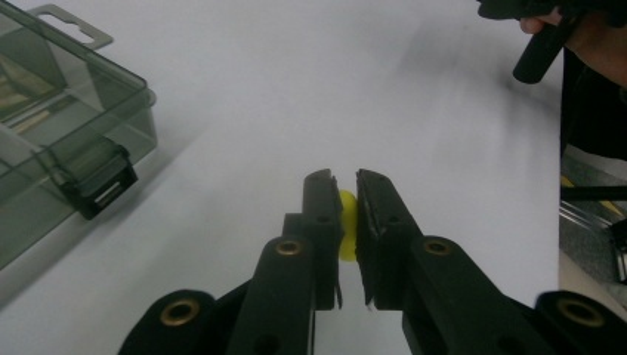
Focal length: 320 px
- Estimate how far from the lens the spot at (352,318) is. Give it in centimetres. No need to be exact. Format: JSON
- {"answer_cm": 14}
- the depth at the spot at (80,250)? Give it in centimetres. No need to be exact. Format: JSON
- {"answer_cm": 13}
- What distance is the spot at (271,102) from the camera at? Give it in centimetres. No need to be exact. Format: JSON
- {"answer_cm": 21}
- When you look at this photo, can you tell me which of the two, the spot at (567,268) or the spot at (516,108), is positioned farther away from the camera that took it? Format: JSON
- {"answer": "spot at (567,268)"}
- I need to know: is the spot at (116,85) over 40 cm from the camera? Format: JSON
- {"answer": false}
